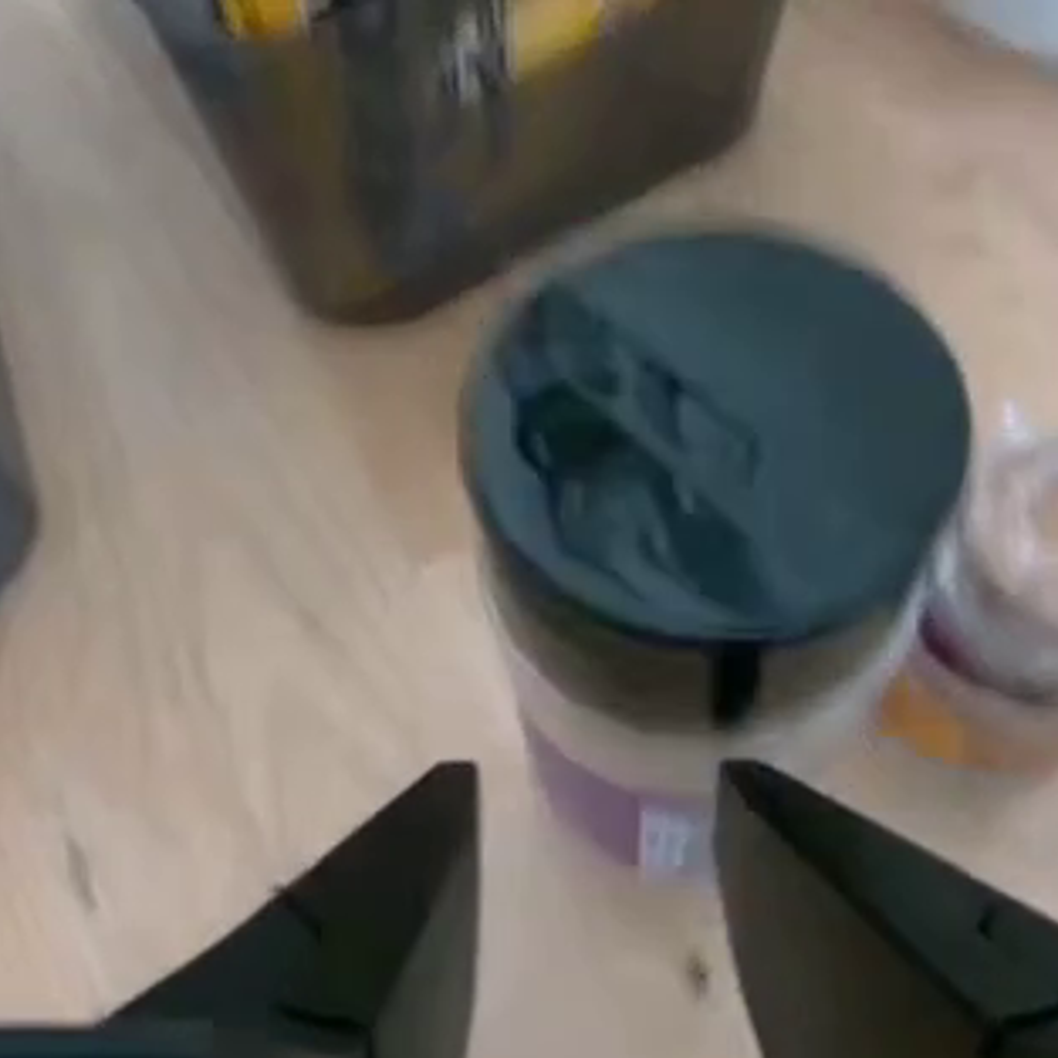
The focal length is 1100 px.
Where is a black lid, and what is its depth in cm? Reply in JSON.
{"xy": [721, 410], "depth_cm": 9.7}
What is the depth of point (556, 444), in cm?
9.8
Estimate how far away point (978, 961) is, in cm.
6.5
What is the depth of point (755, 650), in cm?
9.0
